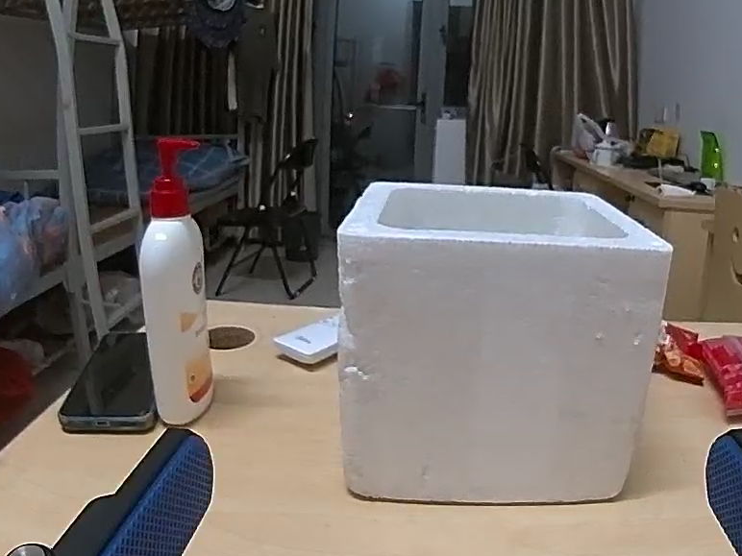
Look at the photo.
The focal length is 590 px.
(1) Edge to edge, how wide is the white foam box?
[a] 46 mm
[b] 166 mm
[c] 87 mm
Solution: [b]
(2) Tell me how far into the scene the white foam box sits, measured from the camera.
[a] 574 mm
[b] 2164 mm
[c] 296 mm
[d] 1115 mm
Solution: [c]
